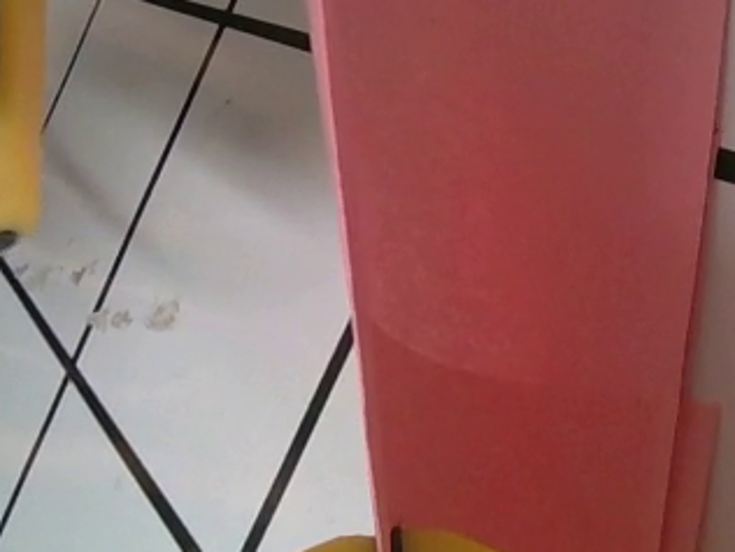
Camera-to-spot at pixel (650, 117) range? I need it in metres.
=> The spot at pixel (650, 117) is at a depth of 0.12 m.
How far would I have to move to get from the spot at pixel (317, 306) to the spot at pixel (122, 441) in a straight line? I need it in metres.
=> In the real scene, the spot at pixel (317, 306) and the spot at pixel (122, 441) are separated by 0.07 m, point to point.
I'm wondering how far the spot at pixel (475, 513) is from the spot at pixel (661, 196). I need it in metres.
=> A straight line from the spot at pixel (661, 196) to the spot at pixel (475, 513) would be 0.05 m long.
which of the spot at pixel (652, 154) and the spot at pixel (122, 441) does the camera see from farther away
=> Of the spot at pixel (652, 154) and the spot at pixel (122, 441), the more distant from the viewpoint is the spot at pixel (122, 441).
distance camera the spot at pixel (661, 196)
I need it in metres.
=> Judging by eye, the spot at pixel (661, 196) is 0.12 m from the camera.
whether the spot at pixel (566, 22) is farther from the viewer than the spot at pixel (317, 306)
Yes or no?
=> No.
